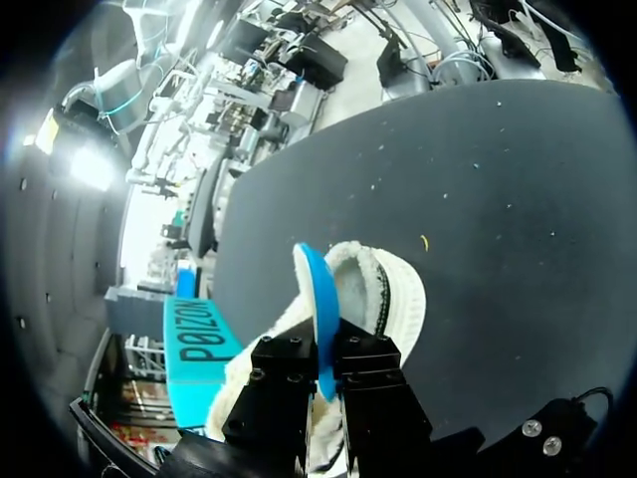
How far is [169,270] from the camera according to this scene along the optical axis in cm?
405.5

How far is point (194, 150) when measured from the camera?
3.199 meters

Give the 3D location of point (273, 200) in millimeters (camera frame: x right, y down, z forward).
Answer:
(-87, -75, 346)

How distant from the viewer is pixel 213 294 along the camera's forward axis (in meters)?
0.569

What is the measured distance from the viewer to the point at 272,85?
292.3 cm

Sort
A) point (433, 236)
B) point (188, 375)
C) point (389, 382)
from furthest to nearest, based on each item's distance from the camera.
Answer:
point (188, 375) → point (433, 236) → point (389, 382)

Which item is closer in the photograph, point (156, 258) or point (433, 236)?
point (433, 236)

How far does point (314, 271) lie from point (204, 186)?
5.789 ft

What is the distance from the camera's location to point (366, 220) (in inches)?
7.42

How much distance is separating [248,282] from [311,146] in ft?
0.848

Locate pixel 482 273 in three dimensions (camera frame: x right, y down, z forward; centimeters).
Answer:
(10.1, 1.8, 10.7)

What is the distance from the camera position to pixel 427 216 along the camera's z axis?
144 mm

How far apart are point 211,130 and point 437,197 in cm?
377.2

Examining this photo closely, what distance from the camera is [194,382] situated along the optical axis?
20.9cm

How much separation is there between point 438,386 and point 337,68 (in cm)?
231.8

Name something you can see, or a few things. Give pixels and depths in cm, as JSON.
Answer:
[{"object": "blue insole", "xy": [318, 298], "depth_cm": 9.5}, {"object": "matte black worktop", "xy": [498, 199], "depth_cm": 10.3}, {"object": "shoe", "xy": [393, 298], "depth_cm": 11.5}]

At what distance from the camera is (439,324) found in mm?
122

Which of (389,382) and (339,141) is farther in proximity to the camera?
(339,141)
